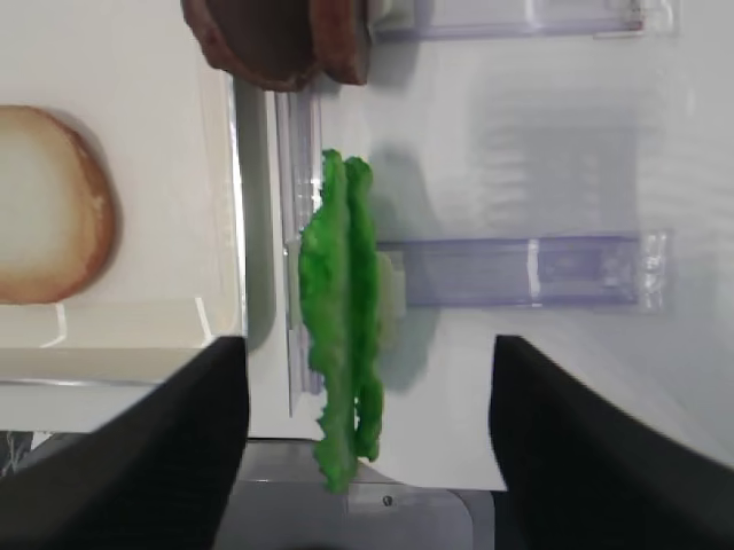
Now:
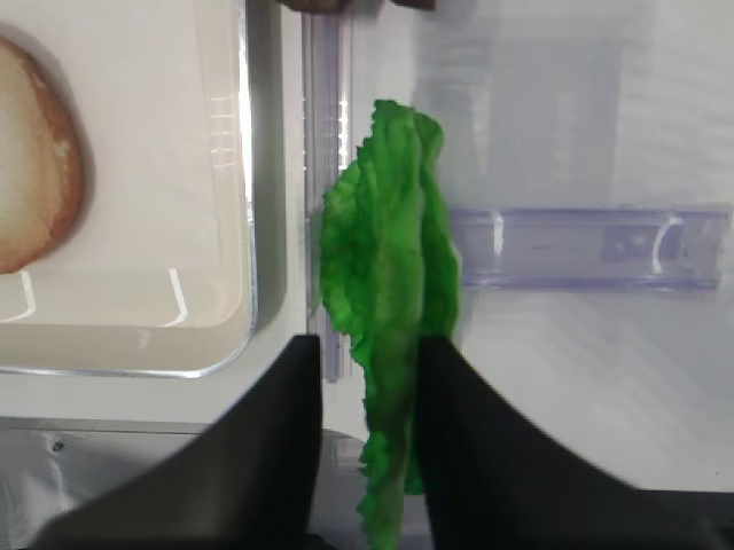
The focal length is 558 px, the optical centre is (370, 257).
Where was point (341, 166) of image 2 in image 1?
[315, 210]
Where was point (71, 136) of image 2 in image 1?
[105, 194]
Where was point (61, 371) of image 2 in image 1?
[90, 382]
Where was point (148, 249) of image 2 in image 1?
[163, 282]
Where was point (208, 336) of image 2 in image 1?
hidden
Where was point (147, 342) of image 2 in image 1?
[160, 359]
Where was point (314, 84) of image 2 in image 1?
[292, 146]
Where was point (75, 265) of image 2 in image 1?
[105, 297]
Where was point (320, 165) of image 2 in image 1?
[298, 210]
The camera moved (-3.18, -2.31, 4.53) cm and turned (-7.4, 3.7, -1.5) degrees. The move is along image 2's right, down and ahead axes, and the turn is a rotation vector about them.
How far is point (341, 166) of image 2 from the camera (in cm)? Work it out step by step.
Match in image 1: (315, 210)
Lens distortion: small
Without the rotation = (315, 210) rotated by (7.4, -3.7, 1.5) degrees = (279, 134)
Disparity in x = 279 − 341 = -62 px
Pixels from centre = 279 − 370 = -91 px
Depth = (focal length × move right − pixels from centre × move ahead) / disparity = (558 × (-3.18) − (-91) × 4.53) / (-62) = (-1774.44 − (-412.23)) / (-62) = -1362.21 / (-62) = 22.0 cm
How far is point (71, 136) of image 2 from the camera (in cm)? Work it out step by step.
Match in image 1: (105, 194)
Lens distortion: small
Without the rotation = (105, 194) rotated by (7.4, -3.7, 1.5) degrees = (55, 108)
Disparity in y = 108 − 136 = -28 px
Pixels from centre = 108 − 257 = -149 px
Depth = (focal length × move down − pixels from centre × move ahead) / disparity = (558 × (-2.31) − (-149) × 4.53) / (-28) = (-1288.98 − (-674.97)) / (-28) = -614.01 / (-28) = 21.9 cm
